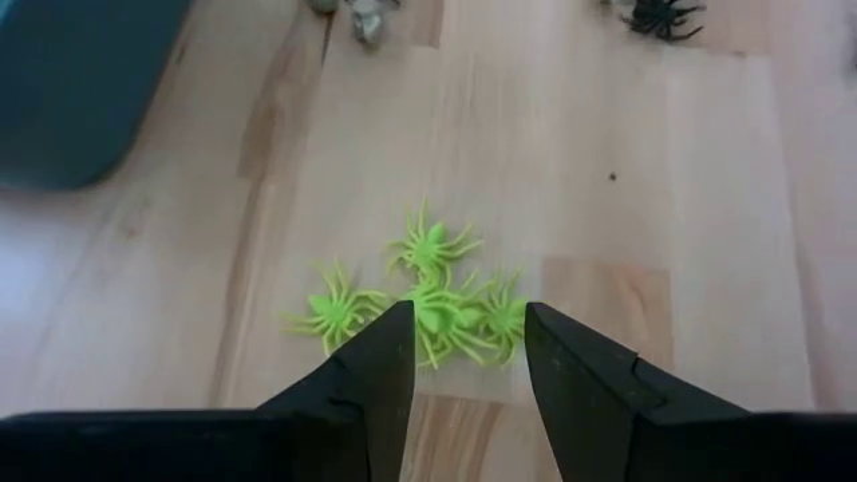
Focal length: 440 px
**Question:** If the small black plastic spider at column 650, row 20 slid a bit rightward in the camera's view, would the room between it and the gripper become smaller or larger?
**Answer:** larger

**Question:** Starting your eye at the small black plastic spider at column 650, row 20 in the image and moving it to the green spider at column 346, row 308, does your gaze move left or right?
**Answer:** left

